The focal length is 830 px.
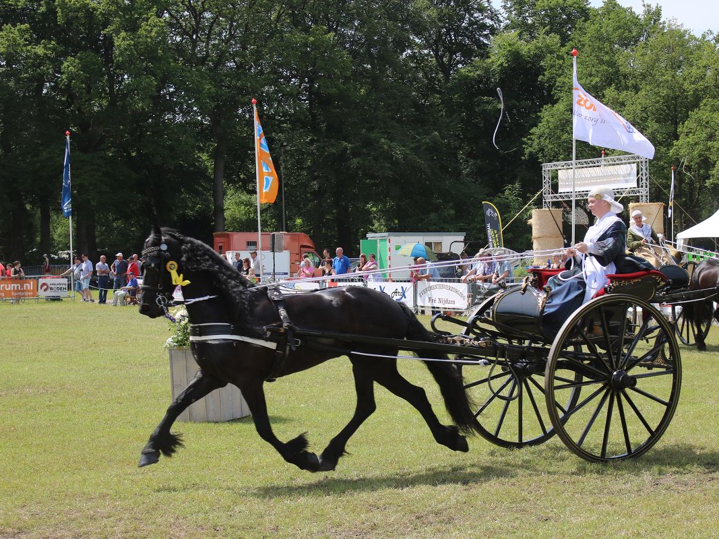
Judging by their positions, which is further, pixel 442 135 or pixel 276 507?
pixel 442 135

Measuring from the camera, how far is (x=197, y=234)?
47.4 meters

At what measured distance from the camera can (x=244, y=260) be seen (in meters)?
25.5

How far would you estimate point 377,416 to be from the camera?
916cm

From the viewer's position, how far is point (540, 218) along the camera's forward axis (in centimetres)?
3925

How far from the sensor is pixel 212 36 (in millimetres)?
44879

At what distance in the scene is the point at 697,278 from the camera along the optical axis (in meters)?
14.5

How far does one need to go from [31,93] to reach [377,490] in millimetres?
41133

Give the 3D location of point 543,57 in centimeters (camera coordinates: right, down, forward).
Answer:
(1133, -1306, 5058)

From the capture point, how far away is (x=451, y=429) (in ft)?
23.5

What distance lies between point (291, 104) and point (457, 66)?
13408 millimetres

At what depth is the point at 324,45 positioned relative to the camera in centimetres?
4384

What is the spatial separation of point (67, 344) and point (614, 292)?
13.1 meters

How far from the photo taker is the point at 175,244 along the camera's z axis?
6.76 m

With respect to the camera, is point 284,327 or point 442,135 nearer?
point 284,327

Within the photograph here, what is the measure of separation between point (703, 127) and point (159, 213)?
95.9 ft

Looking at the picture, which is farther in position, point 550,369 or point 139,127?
point 139,127

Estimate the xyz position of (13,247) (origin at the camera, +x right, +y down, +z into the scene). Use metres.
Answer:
(-17.88, -1.13, 44.09)

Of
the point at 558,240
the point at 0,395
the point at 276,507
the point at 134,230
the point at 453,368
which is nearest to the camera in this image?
the point at 276,507

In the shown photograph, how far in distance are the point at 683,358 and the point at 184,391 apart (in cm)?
921

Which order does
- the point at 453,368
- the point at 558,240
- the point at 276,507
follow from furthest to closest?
the point at 558,240
the point at 453,368
the point at 276,507

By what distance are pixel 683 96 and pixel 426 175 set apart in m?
14.8

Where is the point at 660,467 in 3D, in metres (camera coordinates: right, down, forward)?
(2.45, 1.62, 6.65)
